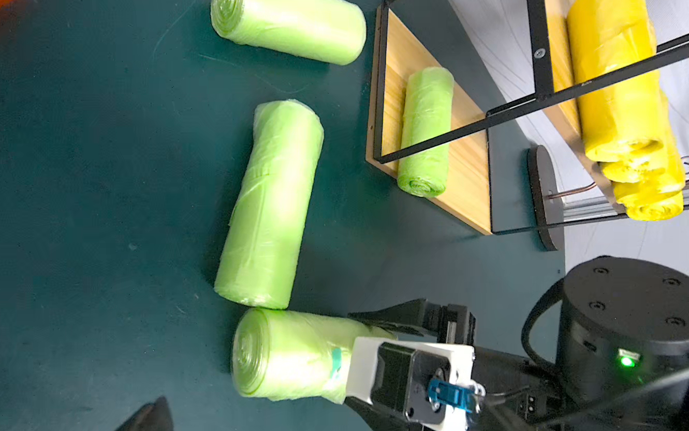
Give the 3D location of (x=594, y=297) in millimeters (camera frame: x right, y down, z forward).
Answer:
(133, 42, 193)

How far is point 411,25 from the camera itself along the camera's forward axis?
494 millimetres

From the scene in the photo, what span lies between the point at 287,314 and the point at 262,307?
0.057ft

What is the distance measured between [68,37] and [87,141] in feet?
0.192

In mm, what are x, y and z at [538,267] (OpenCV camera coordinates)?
(372, 96, 692)

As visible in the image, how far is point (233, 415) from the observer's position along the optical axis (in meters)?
0.227

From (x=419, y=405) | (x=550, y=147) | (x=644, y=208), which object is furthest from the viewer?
(x=550, y=147)

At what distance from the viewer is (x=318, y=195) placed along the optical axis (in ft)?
1.037

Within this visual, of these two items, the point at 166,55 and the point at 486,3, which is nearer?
the point at 166,55

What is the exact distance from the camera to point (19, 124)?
0.175m

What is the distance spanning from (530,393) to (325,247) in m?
0.179

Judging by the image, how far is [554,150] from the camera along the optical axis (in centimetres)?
80.8

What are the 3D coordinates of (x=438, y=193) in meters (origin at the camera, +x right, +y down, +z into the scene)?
(0.101, -0.021, 0.388)

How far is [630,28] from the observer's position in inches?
11.13

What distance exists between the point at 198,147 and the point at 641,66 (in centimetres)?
28.2

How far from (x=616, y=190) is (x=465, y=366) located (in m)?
0.219

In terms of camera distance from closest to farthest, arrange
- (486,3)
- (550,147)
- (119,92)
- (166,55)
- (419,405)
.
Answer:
(419,405) → (119,92) → (166,55) → (486,3) → (550,147)

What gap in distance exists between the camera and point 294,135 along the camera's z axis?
25.4cm

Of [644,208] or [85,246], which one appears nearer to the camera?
[85,246]

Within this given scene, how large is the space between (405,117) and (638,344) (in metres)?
0.291

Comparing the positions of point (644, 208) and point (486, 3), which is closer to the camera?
point (644, 208)

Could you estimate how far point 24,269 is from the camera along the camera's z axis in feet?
0.543

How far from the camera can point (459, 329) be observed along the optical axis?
9.16 inches
